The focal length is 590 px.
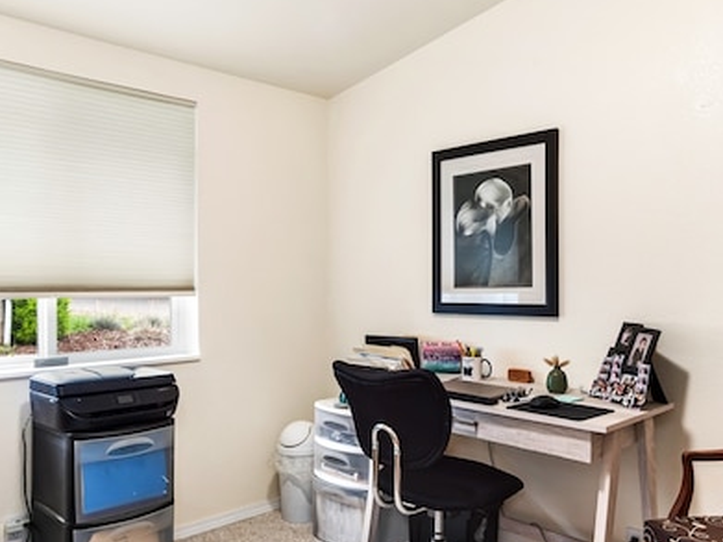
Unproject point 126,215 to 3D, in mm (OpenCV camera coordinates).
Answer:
(-1143, -264, 2999)

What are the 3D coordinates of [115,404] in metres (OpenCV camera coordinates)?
(-0.96, 0.52, 2.34)

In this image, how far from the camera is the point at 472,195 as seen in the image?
2.91 metres

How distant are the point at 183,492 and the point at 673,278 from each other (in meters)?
2.57

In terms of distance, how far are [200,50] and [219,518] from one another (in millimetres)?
2437

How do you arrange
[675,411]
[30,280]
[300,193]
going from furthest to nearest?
[300,193] → [30,280] → [675,411]

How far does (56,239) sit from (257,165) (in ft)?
3.74

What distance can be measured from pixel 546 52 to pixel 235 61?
159 cm

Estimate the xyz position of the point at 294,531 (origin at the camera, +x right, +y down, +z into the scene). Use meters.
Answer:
(-0.35, 1.38, 3.07)

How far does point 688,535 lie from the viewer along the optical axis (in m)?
1.64

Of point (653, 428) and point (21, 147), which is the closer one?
point (653, 428)

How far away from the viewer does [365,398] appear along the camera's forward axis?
2.16m

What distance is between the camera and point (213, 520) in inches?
124

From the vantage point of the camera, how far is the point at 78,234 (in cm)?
283

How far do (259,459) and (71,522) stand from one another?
1.26m

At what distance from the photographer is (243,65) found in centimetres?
326

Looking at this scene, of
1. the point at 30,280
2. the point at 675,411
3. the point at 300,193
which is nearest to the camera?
the point at 675,411

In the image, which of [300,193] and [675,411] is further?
[300,193]

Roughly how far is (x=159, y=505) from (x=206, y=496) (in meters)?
0.76

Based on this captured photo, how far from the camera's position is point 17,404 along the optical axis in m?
2.59

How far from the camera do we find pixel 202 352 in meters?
3.17

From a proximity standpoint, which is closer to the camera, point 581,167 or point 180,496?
point 581,167

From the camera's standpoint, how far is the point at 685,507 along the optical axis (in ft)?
5.77
